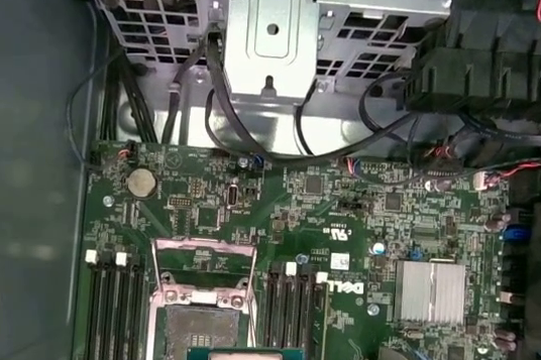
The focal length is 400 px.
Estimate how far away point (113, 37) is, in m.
0.280
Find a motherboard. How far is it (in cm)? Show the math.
Location: (213, 248)
Edges: (79, 288), (499, 316)
Span in the image = sqrt((499 - 79)**2 + (316 - 288)**2) = 421 px
Real span ~ 30.0 cm
Distance = focal length * real span / span in the image = 400 * 30.0 / 421 = 28.5 cm
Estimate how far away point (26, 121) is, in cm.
19.2
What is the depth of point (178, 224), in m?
0.287
